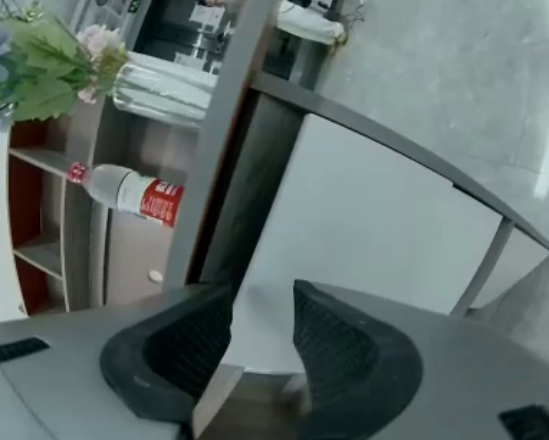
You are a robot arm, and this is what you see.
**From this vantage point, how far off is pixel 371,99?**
121 centimetres

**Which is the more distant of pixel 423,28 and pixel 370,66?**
pixel 370,66

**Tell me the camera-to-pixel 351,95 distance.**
150 centimetres

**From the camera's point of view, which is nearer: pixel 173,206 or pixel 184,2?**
pixel 173,206

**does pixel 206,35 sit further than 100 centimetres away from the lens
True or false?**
true

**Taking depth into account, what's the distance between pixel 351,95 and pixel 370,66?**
27 centimetres

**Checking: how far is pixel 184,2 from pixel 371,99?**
326 centimetres

